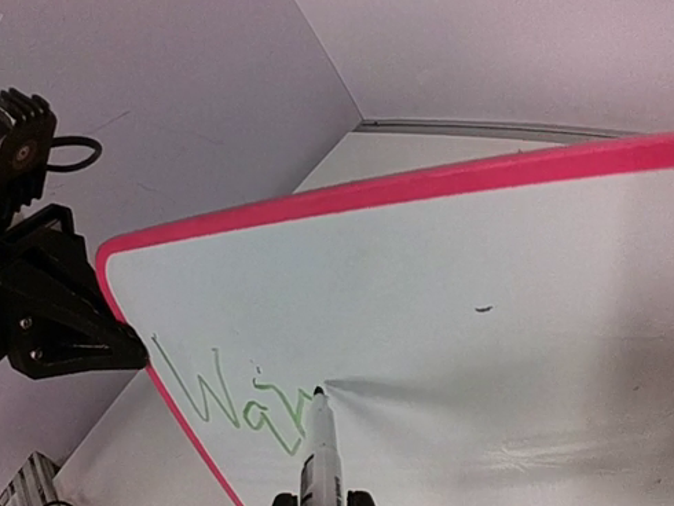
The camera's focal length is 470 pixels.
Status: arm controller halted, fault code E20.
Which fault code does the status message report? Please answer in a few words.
Fault code E20
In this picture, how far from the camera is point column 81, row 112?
51.3 centimetres
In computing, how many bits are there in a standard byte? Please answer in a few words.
Eight bits
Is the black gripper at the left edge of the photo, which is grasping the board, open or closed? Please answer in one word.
Closed
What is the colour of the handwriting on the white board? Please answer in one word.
Green
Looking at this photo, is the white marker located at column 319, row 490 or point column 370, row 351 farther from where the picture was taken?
point column 370, row 351
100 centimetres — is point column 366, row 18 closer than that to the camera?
yes
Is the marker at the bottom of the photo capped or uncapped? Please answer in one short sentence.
The marker is uncapped.
